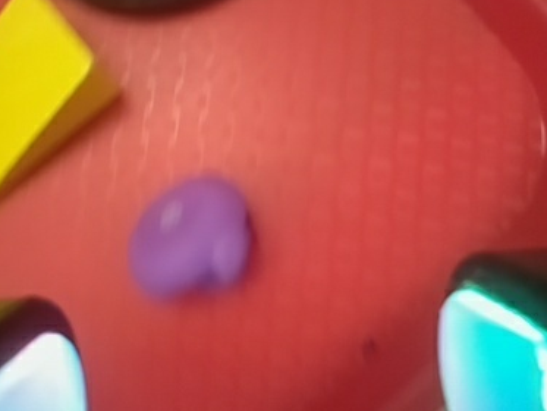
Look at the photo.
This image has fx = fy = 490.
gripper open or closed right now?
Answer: The gripper is open, with its two fingers well apart.
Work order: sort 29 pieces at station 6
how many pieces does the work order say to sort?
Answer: The work order says to sort 29 pieces.
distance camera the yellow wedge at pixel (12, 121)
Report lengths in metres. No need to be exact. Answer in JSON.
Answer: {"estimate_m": 0.13}
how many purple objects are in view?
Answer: There is one purple object.
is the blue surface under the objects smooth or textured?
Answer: The surface is red rather than blue, and it's textured.
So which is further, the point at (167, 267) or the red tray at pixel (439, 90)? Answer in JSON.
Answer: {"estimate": "red tray at pixel (439, 90)"}
